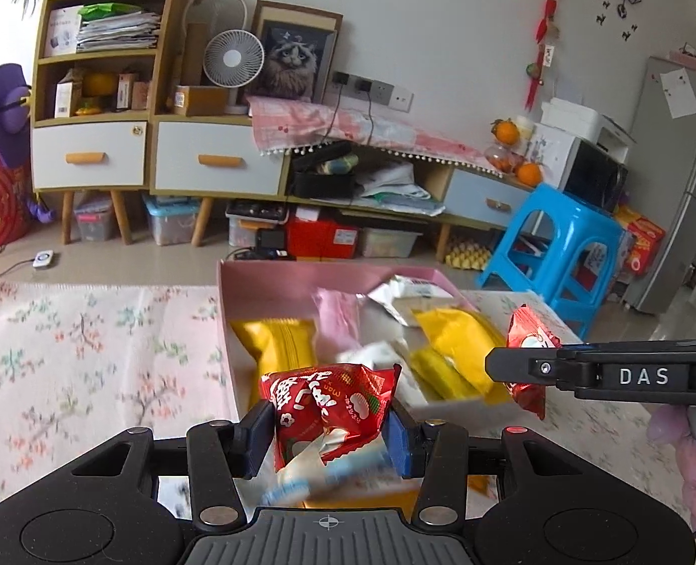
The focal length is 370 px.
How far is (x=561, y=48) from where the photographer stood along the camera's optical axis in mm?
1265

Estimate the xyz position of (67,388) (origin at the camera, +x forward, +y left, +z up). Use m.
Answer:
(0.222, 0.217, -0.077)

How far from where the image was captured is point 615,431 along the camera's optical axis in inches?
12.61

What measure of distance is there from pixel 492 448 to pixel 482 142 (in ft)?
5.173

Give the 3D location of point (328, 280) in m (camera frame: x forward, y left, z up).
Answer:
(0.396, 0.021, 0.002)

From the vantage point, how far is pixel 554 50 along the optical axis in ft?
4.148

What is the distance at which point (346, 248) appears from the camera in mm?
1234

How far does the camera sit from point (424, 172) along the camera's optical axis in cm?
128.3

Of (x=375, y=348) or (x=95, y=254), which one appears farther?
(x=95, y=254)

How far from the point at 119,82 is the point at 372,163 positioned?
2.874 feet

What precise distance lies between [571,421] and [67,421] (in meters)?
0.459

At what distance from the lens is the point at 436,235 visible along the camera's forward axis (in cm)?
141.8

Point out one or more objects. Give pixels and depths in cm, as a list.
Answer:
- crinkled red snack packet (329, 407): 12.8 cm
- yellow packets (449, 336): 31.0 cm
- pink box (278, 270): 36.9 cm
- floral-clothed bench (78, 351): 25.6 cm

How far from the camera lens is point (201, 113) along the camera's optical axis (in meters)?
0.891

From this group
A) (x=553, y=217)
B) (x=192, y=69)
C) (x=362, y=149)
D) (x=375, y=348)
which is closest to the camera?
(x=375, y=348)

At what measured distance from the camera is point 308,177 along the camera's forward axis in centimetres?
105.5

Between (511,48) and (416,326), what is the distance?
148.6 cm

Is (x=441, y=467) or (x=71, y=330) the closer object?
(x=441, y=467)
